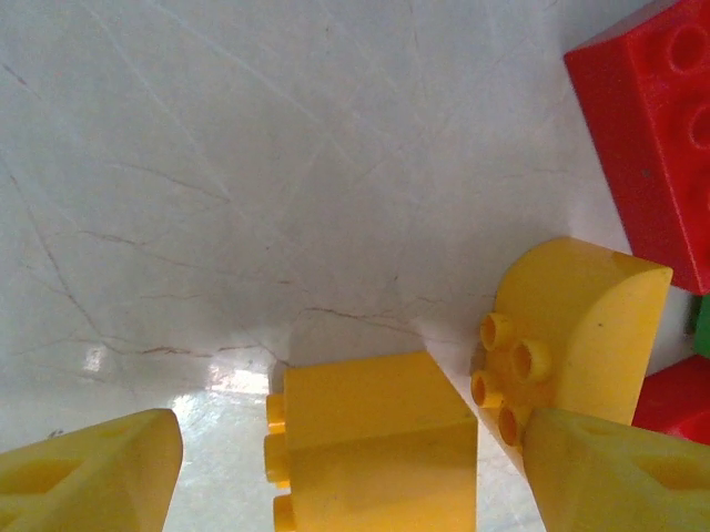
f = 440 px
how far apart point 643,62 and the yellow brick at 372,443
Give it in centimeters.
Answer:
The segment joining point 643,62 and the yellow brick at 372,443 has a length of 9.2 centimeters.
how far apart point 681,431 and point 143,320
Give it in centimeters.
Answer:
The segment joining point 681,431 and point 143,320 has a length of 13.8 centimeters.
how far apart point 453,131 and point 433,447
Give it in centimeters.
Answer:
The segment joining point 453,131 and point 433,447 has a length of 7.0 centimeters.
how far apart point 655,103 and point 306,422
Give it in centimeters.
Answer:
The segment joining point 655,103 and point 306,422 has a length of 9.6 centimeters.
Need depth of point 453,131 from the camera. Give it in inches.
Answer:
Along the camera's viewing axis, point 453,131 is 4.0 inches out.
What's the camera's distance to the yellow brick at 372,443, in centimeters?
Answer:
The distance from the camera to the yellow brick at 372,443 is 8.3 centimeters.
